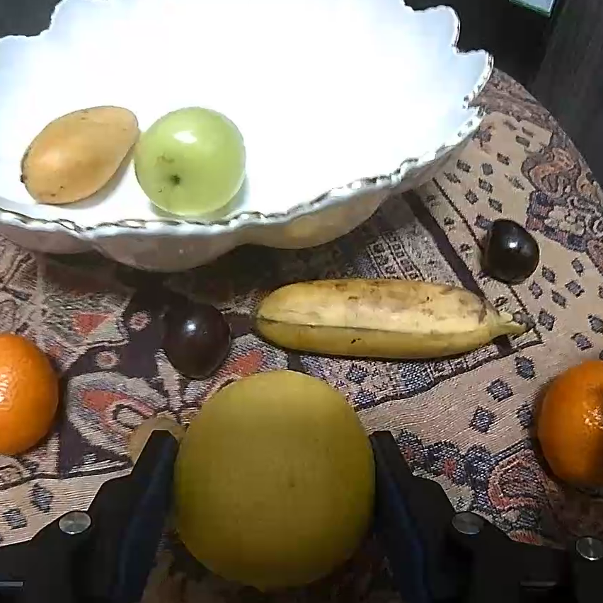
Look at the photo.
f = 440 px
An instruction says 'move ___ from the green apple to reach the banana' in the camera's view. Which word would make it wrong, right or left?
Left.
If the green apple were moved halfway toward the banana, would it then be right of the banana in the camera's view?
No.
Would someone who claims the mango lies right of the image centre be mistaken?
Yes.
Suppose a fan blew on the mango from the side that faces the centre of the picture. Which way would it get pushed, left or right?
Left.
Pulled directly away from the camera, would the banana lead the way ahead of the round yellow fruit located at (275, 479)?
Yes.
